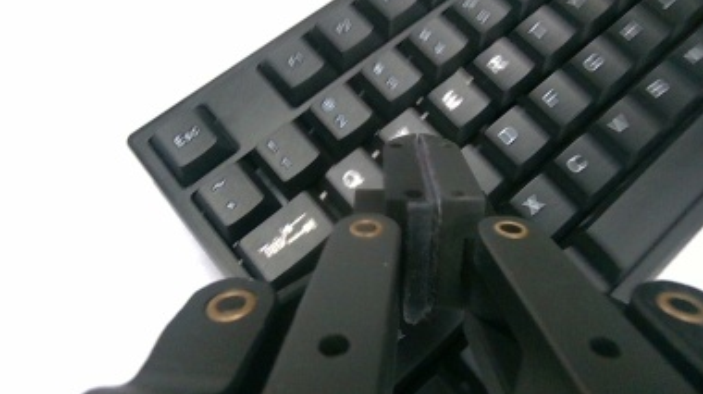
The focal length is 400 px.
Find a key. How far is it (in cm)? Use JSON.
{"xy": [278, 248], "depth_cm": 10.2}
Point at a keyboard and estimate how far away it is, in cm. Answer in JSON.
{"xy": [596, 89], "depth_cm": 12.0}
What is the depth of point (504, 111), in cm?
12.0
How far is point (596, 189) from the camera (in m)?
0.11
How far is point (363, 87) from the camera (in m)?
0.12
